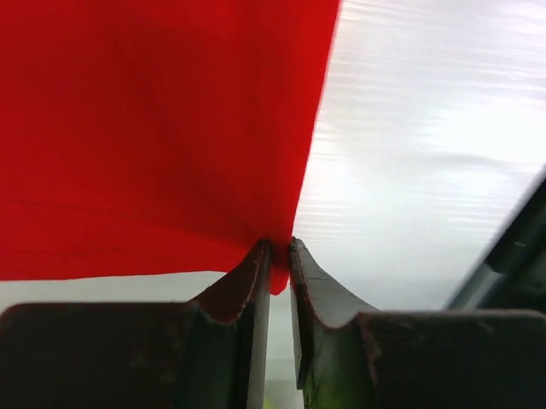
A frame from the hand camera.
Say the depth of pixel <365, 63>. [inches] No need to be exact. 5 in
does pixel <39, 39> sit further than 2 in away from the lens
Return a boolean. true
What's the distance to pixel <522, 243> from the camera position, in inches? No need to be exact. 8 in
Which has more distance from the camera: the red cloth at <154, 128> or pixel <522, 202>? pixel <522, 202>
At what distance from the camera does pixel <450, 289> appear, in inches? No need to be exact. 9 in
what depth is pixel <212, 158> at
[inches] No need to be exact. 6 in
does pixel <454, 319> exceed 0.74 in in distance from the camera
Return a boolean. true
